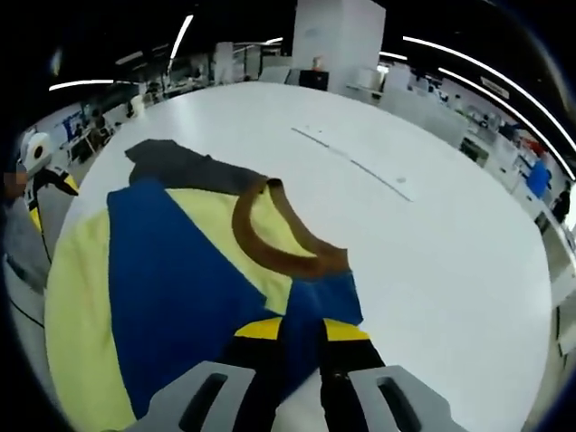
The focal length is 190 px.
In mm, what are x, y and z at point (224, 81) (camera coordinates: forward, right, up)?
(3973, -1709, 3597)

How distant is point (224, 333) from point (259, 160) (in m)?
0.237

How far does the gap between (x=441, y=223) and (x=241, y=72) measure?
5.529 m

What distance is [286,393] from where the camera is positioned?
0.083m

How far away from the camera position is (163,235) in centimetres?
16.1

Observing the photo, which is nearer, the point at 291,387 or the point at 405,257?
the point at 291,387

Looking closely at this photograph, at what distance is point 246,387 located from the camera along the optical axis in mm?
42

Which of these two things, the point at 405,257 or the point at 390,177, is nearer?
the point at 405,257

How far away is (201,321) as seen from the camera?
11.0cm

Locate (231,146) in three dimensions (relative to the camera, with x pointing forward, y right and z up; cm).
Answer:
(32.1, -10.2, 12.6)

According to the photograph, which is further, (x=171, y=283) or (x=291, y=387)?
(x=171, y=283)

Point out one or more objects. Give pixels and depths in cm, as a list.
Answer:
- blue sleeve [169, 279]: 13.0 cm
- brown collar [278, 246]: 15.9 cm

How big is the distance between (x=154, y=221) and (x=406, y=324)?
0.860 ft

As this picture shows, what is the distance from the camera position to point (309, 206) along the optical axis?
0.685 ft

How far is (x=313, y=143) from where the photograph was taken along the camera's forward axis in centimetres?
33.1

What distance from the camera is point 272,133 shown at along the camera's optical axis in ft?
1.189

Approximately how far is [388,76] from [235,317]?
2.516 metres

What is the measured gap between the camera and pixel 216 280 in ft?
0.443
